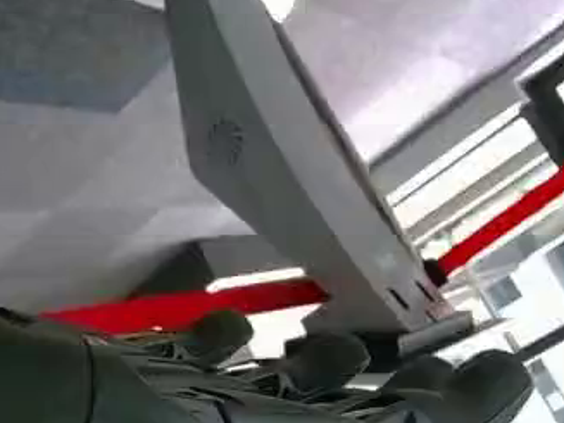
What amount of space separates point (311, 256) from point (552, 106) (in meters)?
2.458

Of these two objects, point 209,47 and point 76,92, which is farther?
point 76,92

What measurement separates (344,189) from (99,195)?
1322 mm

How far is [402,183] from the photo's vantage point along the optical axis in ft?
11.615

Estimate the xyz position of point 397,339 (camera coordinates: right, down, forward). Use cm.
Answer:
(18.2, 19.8, 116.2)

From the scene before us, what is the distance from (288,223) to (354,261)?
0.463ft

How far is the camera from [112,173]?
7.908ft

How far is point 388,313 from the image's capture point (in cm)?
120.3

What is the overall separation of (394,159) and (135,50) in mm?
1906

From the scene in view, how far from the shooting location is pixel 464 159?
3.748 metres

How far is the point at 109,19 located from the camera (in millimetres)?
1736

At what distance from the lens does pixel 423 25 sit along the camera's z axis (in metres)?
2.509

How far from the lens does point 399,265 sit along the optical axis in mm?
1343

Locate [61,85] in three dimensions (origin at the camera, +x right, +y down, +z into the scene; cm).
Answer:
(-54.5, -31.4, 188.0)

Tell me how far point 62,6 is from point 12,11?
0.104 metres

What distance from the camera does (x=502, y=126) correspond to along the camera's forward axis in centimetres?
344.6

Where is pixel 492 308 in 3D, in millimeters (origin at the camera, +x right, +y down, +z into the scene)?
(1092, 499, 3817)

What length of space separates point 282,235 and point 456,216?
306.1 cm

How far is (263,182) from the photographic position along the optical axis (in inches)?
52.41
